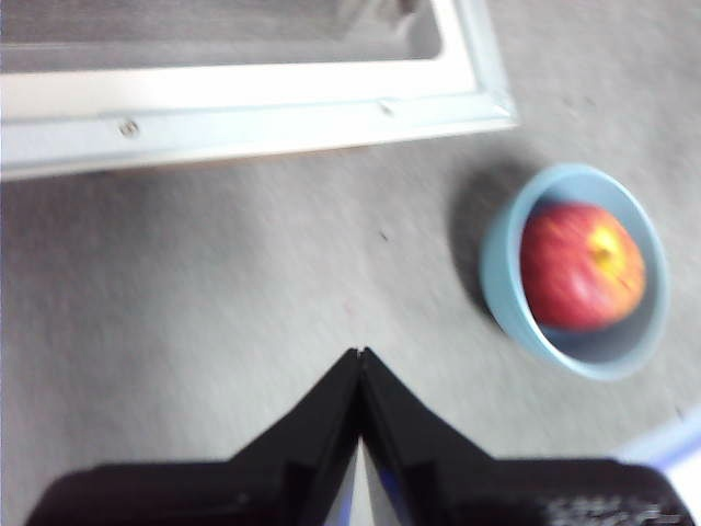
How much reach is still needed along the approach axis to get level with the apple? 15.0 cm
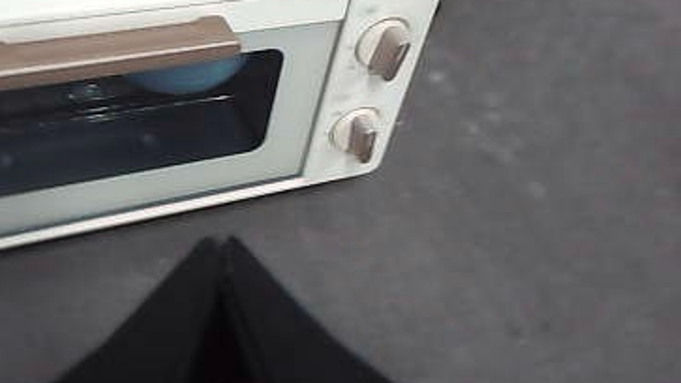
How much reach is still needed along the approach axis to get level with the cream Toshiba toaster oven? 31.0 cm
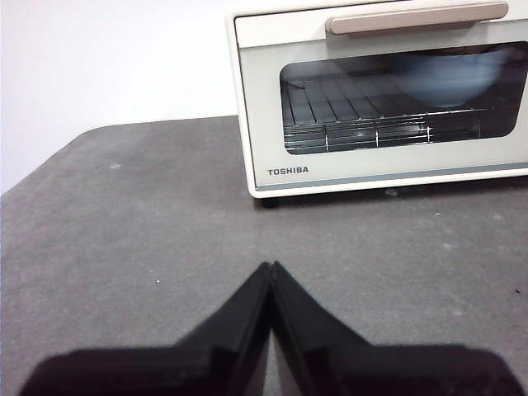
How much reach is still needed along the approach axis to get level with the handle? 21.2 cm
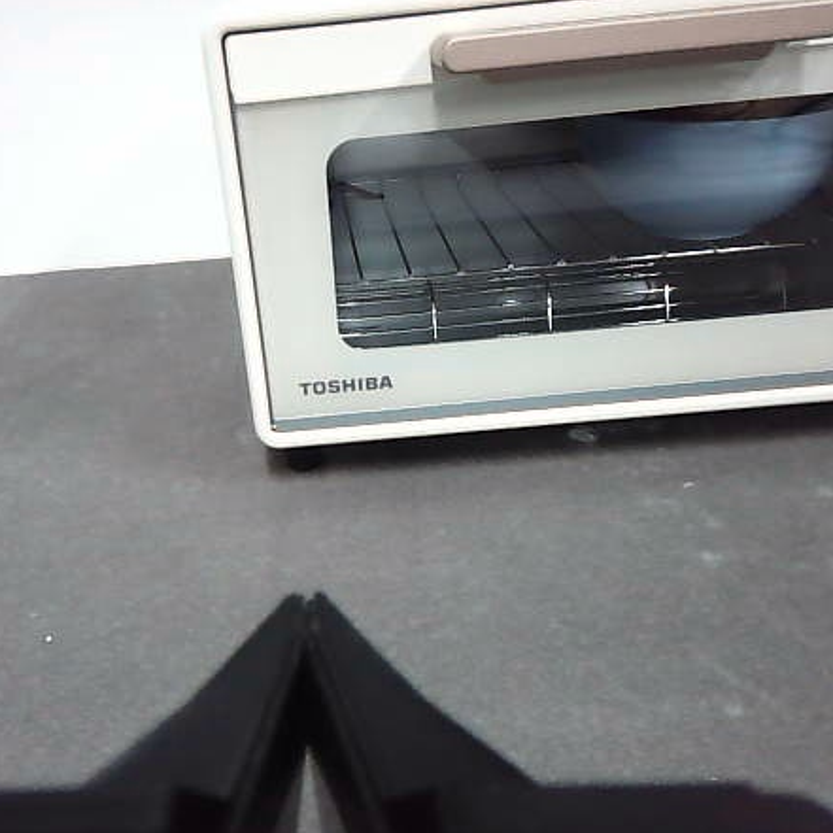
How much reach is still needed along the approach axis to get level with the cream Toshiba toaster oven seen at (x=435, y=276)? 25.6 cm
